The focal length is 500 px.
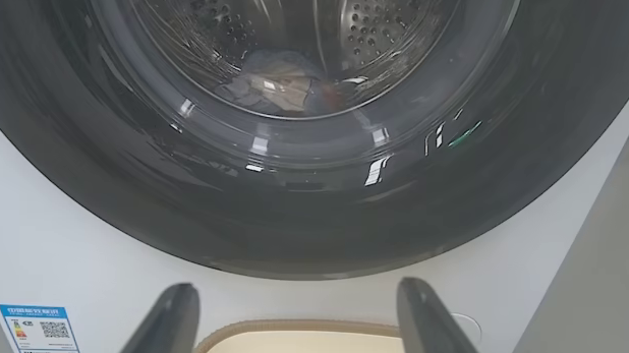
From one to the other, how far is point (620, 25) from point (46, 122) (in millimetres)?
382

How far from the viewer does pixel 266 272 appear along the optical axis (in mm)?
411

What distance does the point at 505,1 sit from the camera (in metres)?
0.333

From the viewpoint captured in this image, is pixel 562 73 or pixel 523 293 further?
pixel 523 293

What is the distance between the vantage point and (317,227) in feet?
1.298

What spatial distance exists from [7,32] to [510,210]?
377 millimetres

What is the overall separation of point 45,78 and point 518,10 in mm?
316

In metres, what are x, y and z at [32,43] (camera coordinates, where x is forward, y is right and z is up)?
(0.318, -0.182, 0.086)

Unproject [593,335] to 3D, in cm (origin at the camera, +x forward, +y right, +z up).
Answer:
(66.5, 38.8, -22.1)

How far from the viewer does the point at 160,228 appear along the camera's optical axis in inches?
15.12

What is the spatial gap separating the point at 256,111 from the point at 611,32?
0.252 m

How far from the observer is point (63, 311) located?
1.569 feet

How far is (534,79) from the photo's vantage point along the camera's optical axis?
13.42 inches

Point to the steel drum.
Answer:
(374,24)

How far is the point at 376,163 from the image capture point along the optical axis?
402 millimetres

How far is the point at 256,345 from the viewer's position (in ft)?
1.581

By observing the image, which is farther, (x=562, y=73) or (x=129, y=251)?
(x=129, y=251)

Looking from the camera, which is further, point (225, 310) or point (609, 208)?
point (609, 208)
